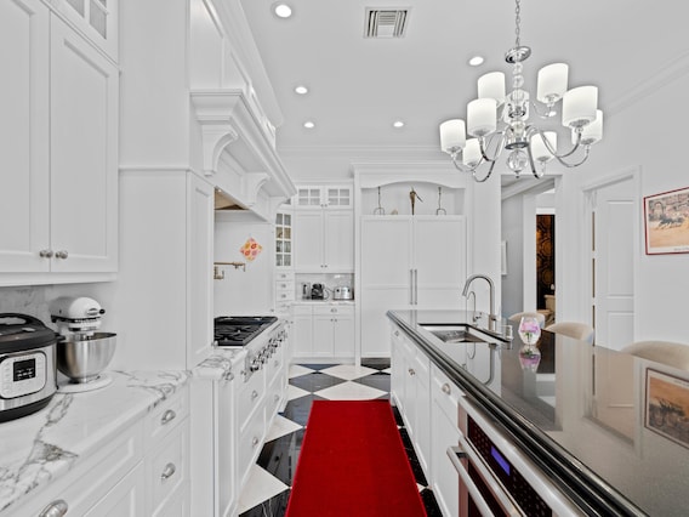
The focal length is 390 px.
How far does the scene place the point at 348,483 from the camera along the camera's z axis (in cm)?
226

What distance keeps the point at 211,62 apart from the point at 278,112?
234 cm

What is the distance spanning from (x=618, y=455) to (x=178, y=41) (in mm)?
1966

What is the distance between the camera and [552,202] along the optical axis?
317 inches

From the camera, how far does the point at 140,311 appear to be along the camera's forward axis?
163 centimetres

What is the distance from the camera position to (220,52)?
6.75 ft

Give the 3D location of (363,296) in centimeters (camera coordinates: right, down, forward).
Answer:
(25, 51, 524)

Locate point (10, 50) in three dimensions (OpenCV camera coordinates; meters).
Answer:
(-0.95, -0.59, 1.09)

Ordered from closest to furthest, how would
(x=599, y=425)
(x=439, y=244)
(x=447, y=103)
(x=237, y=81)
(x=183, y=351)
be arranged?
(x=599, y=425) < (x=183, y=351) < (x=237, y=81) < (x=447, y=103) < (x=439, y=244)

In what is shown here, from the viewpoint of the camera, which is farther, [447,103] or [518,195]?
[518,195]

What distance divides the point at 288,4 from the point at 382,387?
11.6 feet

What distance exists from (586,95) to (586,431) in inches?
81.7

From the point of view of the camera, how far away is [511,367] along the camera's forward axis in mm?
1456

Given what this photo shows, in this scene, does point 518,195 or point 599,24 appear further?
point 518,195

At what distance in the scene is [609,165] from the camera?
4.39 meters

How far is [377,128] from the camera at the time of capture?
15.8 feet

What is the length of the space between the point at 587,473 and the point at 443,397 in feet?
3.42

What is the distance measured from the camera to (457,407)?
4.73 feet

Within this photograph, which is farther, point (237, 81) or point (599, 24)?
point (599, 24)

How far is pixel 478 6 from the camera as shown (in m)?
2.66

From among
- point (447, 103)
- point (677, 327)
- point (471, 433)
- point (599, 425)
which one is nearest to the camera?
point (599, 425)

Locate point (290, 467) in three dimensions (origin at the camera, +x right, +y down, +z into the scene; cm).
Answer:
(-34, 132, 245)

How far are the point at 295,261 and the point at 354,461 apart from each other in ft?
10.7
